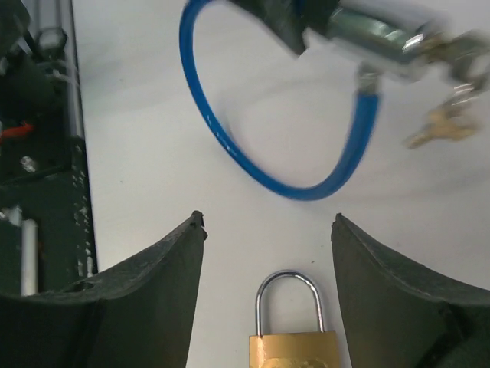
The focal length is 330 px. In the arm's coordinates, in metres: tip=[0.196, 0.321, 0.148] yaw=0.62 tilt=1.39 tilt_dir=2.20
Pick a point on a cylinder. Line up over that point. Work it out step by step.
Cylinder: pixel (386, 30)
Spot straight below the gripper: (281, 286)
Gap right in the image: about 0.048 m
Gap up in the image: about 0.053 m
Image right, in the arm's axes = (cos(yaw), sin(yaw)) = (cos(0.62), sin(0.62)) = (0.814, 0.581)
Image up, in the arm's axes = (-sin(yaw), cos(yaw)) = (-0.581, 0.814)
Move = gap right * image right + gap up * image up = 0.048 * (0.814, 0.581) + 0.053 * (-0.581, 0.814) = (0.008, 0.071) m
Target = tip + move = (0.196, 0.321) + (0.008, 0.071) = (0.204, 0.392) m
Length of the move = sqrt(0.008^2 + 0.071^2) = 0.071 m
Lined up already (within 0.02 m)? 0.071 >= 0.02, so no
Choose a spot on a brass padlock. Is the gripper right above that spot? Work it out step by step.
Brass padlock: pixel (305, 349)
Spot straight below the gripper: (281, 286)
Gap right in the image: about 0.017 m
Gap up in the image: about -0.048 m
Image right, in the arm's axes = (cos(yaw), sin(yaw)) = (cos(0.62), sin(0.62)) = (0.814, 0.581)
Image up, in the arm's axes = (-sin(yaw), cos(yaw)) = (-0.581, 0.814)
Move = gap right * image right + gap up * image up = 0.017 * (0.814, 0.581) + (-0.048) * (-0.581, 0.814) = (0.042, -0.029) m
Target = tip + move = (0.196, 0.321) + (0.042, -0.029) = (0.238, 0.292) m
Length of the move = sqrt(0.042^2 + (-0.029)^2) = 0.051 m
Lined up (within 0.02 m)? 0.051 >= 0.02, so no
